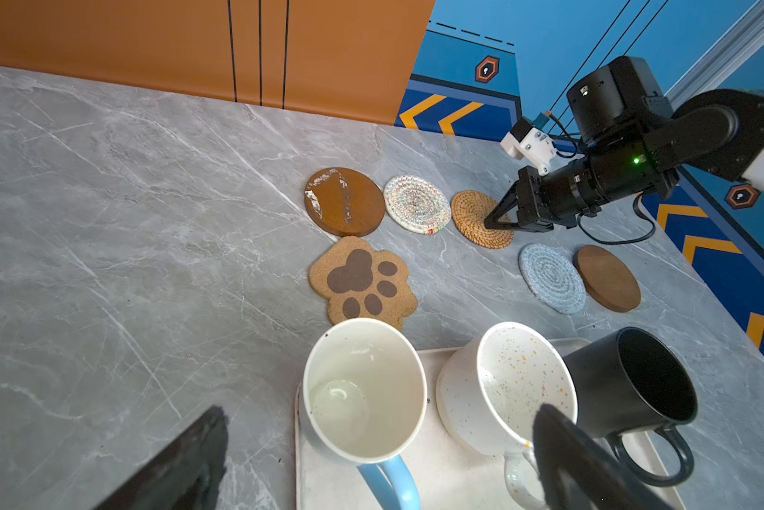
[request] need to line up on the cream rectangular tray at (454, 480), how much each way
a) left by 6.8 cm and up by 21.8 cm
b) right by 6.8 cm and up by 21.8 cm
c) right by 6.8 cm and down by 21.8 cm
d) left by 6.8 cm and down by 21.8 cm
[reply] c
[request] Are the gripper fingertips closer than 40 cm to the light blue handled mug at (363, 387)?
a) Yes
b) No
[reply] a
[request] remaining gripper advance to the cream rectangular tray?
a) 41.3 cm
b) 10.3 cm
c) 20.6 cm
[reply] b
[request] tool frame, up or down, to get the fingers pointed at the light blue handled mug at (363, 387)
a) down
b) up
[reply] a
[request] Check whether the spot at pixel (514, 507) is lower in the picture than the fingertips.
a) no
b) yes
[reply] b
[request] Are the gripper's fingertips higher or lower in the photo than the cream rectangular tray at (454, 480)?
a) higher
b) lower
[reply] a
